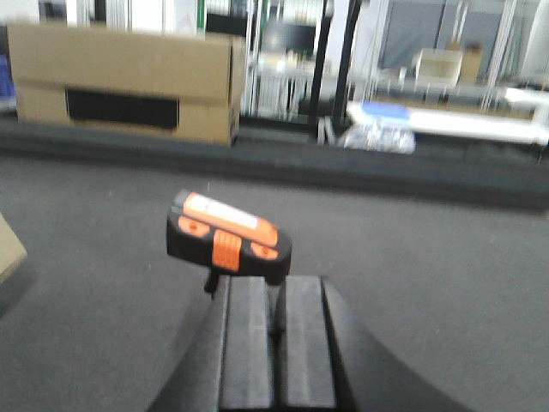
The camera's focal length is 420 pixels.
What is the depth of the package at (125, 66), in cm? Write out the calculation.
True size ~ 20.6 cm
Edge pixels: (121, 129), (128, 32)
Apparent size = sqrt((128 - 121)**2 + (129 - 32)**2) = 97 px
Depth = focal length * true size / apparent size = 420 * 20.6 / 97 = 89.2 cm
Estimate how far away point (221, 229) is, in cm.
32.3
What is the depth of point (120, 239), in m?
0.64
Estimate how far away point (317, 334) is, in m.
0.09
